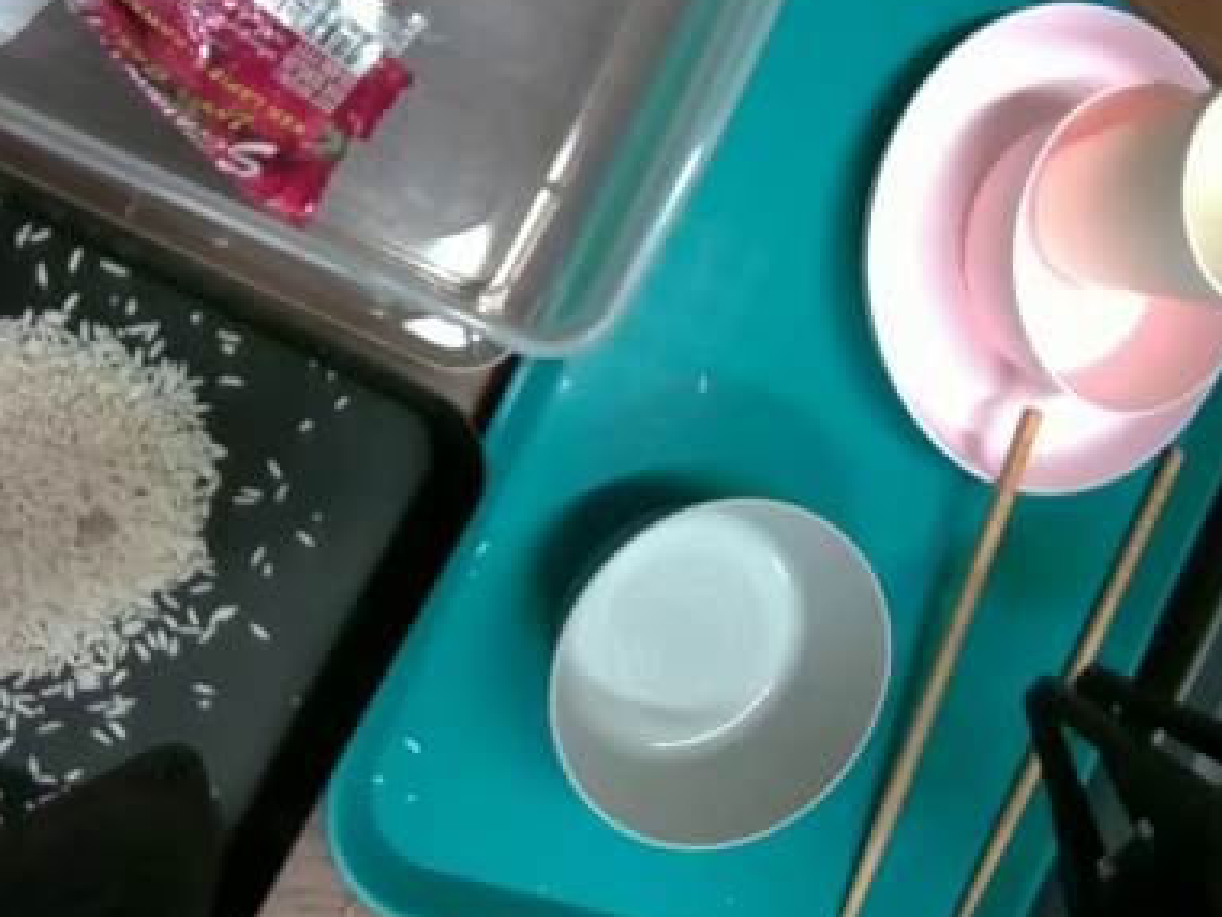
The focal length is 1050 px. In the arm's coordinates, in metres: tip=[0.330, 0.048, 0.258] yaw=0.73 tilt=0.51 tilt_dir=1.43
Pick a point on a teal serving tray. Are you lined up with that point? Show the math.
Teal serving tray: at (734, 400)
Going straight down, the gripper lands at: (396, 434)
Offset right in the image ≈ 0.118 m
Offset up in the image ≈ 0.007 m
Image right, in the arm's axes = (cos(yaw), sin(yaw)) = (cos(0.73), sin(0.73)) = (0.745, 0.667)
Image up, in the arm's axes = (-sin(yaw), cos(yaw)) = (-0.667, 0.745)
Move = offset right · image right + offset up · image up = 0.118 · (0.745, 0.667) + 0.007 · (-0.667, 0.745) = (0.083, 0.084) m
Target = tip + move = (0.330, 0.048) + (0.083, 0.084) = (0.413, 0.132) m
Length of the move = √(0.083² + 0.084²) = 0.118 m
Lined up (within 0.02 m)? 0.118 ≥ 0.02, so no
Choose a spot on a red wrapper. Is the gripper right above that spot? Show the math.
Red wrapper: at (255, 43)
Going straight down, the gripper lands at: (396, 434)
Offset right in the image ≈ -0.037 m
Offset up in the image ≈ 0.107 m
Image right, in the arm's axes = (cos(yaw), sin(yaw)) = (cos(0.73), sin(0.73)) = (0.745, 0.667)
Image up, in the arm's axes = (-sin(yaw), cos(yaw)) = (-0.667, 0.745)
Move = offset right · image right + offset up · image up = -0.037 · (0.745, 0.667) + 0.107 · (-0.667, 0.745) = (-0.099, 0.055) m
Target = tip + move = (0.330, 0.048) + (-0.099, 0.055) = (0.231, 0.103) m
Length of the move = √((-0.099)² + 0.055²) = 0.113 m
Lined up (within 0.02 m)? 0.113 ≥ 0.02, so no
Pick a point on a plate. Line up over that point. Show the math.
Plate: at (1049, 56)
Going straight down, the gripper lands at: (396, 434)
Offset right in the image ≈ 0.239 m
Offset up in the image ≈ 0.136 m
Image right, in the arm's axes = (cos(yaw), sin(yaw)) = (cos(0.73), sin(0.73)) = (0.745, 0.667)
Image up, in the arm's axes = (-sin(yaw), cos(yaw)) = (-0.667, 0.745)
Move = offset right · image right + offset up · image up = 0.239 · (0.745, 0.667) + 0.136 · (-0.667, 0.745) = (0.087, 0.261) m
Target = tip + move = (0.330, 0.048) + (0.087, 0.261) = (0.417, 0.309) m
Length of the move = √(0.087² + 0.261²) = 0.275 m
Already lined up (within 0.02 m)? 0.275 ≥ 0.02, so no
